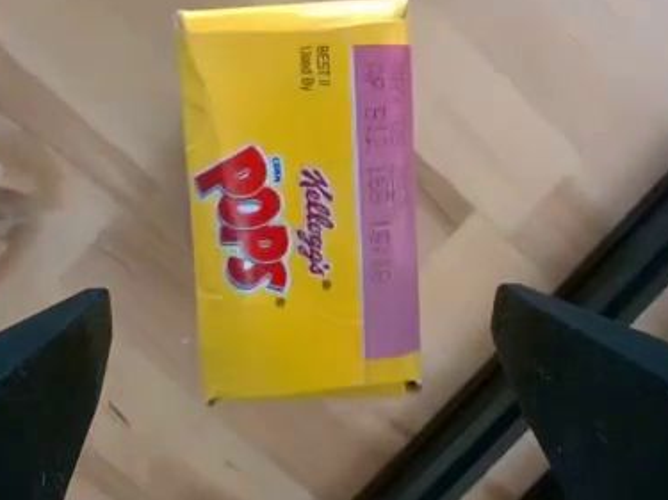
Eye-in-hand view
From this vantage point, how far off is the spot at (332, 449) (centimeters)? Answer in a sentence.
Relative to the camera, the spot at (332, 449) sits at a depth of 24.4 cm.
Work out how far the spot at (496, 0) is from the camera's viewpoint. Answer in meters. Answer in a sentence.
Along the camera's viewing axis, the spot at (496, 0) is 0.221 m out.
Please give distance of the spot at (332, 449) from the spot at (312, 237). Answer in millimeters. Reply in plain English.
Straight-line distance, the spot at (332, 449) to the spot at (312, 237): 167 mm.
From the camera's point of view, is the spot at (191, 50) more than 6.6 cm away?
Yes
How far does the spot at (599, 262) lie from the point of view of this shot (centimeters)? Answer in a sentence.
The camera is separated from the spot at (599, 262) by 24.0 cm.
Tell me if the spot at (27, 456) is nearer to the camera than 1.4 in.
No
